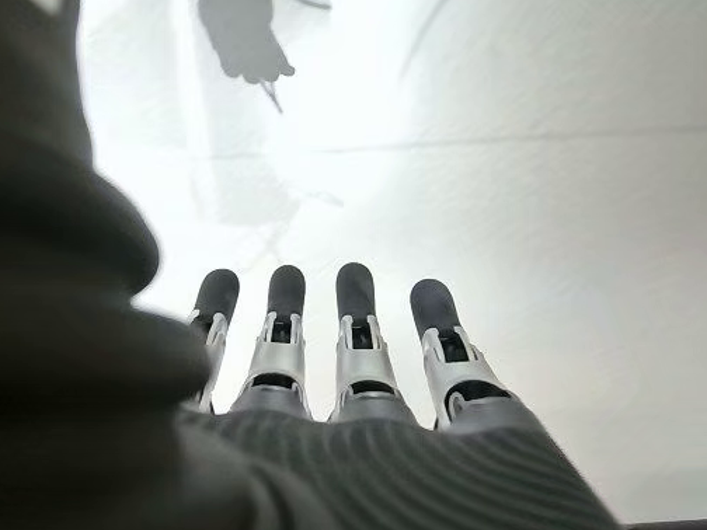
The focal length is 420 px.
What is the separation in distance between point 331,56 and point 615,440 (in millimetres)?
771

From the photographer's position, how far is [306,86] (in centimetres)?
51.6

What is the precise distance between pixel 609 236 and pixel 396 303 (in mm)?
289

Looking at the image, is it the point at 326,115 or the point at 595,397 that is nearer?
the point at 326,115

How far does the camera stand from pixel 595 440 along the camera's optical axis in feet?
2.551

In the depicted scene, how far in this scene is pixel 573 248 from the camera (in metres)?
0.622

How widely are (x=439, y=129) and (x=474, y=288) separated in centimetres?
23.3

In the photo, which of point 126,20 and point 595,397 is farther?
point 595,397

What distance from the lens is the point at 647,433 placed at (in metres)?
0.773

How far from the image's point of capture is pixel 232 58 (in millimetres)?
494

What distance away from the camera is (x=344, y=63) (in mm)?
511

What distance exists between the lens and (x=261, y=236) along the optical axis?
0.590 m

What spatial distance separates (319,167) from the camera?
0.558 metres

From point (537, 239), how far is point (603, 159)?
0.388 feet

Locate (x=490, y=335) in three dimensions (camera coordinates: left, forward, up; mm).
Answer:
(-206, 677, -110)

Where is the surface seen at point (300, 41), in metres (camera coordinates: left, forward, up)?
(0.063, 0.497, 0.262)

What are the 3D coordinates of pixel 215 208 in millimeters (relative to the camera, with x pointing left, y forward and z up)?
(193, 566, 80)

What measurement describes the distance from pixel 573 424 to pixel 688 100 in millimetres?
505

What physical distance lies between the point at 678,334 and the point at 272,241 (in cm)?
61.2

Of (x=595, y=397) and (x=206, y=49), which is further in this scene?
(x=595, y=397)

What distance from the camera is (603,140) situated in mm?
564
